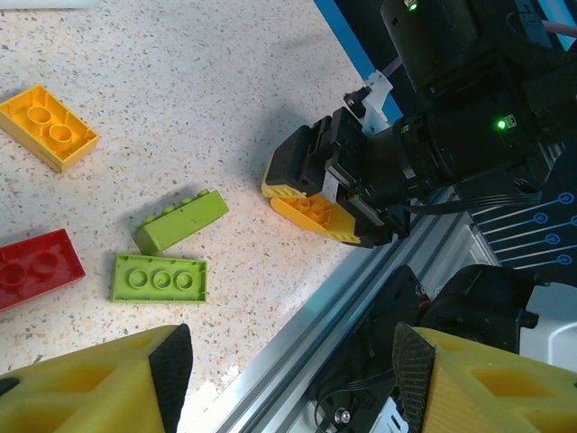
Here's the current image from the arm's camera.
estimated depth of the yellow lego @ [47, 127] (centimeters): 22.5
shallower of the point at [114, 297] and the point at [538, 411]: point at [538, 411]
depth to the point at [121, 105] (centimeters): 27.9
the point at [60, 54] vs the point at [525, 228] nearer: point at [60, 54]
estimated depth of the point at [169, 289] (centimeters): 24.8
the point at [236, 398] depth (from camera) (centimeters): 26.1
